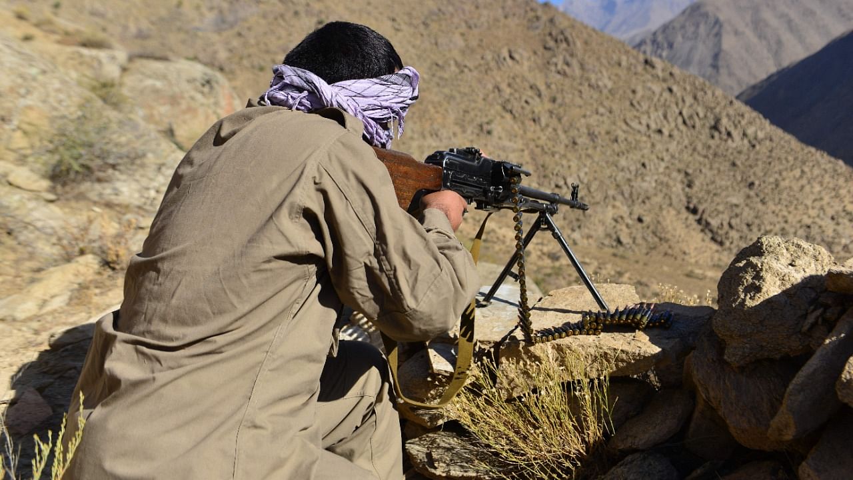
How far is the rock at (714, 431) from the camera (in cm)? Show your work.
Opposite edges: (695, 400), (738, 445)
Real span: about 25.9 cm
Span in pixels = sqrt((738 - 695)^2 + (445 - 400)^2) = 62 px
Focal length: about 520 px
Depth = focal length * real span / span in pixels = 520 * 25.9 / 62 = 217.2 cm
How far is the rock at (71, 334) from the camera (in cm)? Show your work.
Opposite edges: (47, 344), (95, 328)
Real span: about 28.8 cm
Span in pixels = sqrt((95 - 47)^2 + (344 - 328)^2) = 51 px
Depth = focal length * real span / span in pixels = 520 * 28.8 / 51 = 293.6 cm
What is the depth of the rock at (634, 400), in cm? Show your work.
Opposite edges: (614, 378), (614, 429)
Real span: about 24.5 cm
Span in pixels = 429 - 378 = 51 px
Depth = focal length * real span / span in pixels = 520 * 24.5 / 51 = 249.8 cm
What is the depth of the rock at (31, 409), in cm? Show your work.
Opposite edges: (8, 430), (45, 400)
Real span: about 22.6 cm
Span in pixels = sqrt((45 - 8)^2 + (430 - 400)^2) = 48 px
Depth = focal length * real span / span in pixels = 520 * 22.6 / 48 = 244.8 cm
